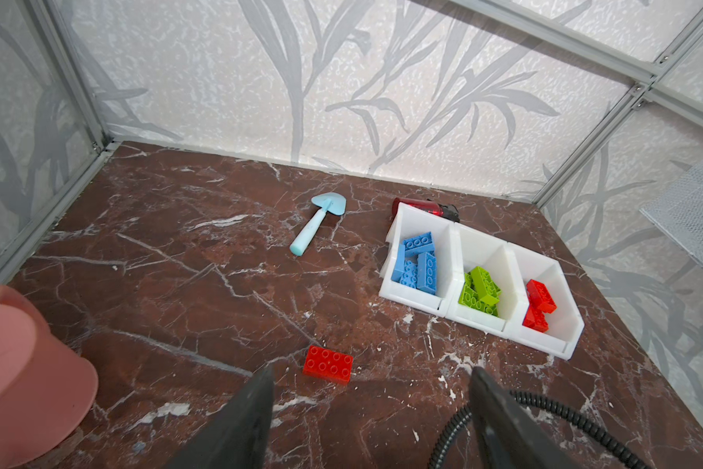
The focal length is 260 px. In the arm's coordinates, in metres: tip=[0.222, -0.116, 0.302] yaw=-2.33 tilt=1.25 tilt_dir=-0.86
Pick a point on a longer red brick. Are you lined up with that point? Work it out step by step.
Longer red brick: at (327, 363)
Where the gripper would land if lowered vertically: below the picture
Error right in the picture ≈ 0.027 m
Error up in the picture ≈ 0.105 m
Picture right, in the arm's axes = (cos(yaw), sin(yaw)) = (cos(-2.33), sin(-2.33)) = (-0.688, -0.725)
Picture up, in the arm's axes = (-sin(yaw), cos(yaw)) = (0.725, -0.688)
Move = error right × picture right + error up × picture up = 0.027 × (-0.688, -0.725) + 0.105 × (0.725, -0.688) = (0.058, -0.092) m
New position = tip + move = (0.222, -0.116) + (0.058, -0.092) = (0.280, -0.208) m
Distance to move = √(0.058² + (-0.092)²) = 0.109 m
Lined up (within 0.02 m)? 0.109 ≥ 0.02, so no
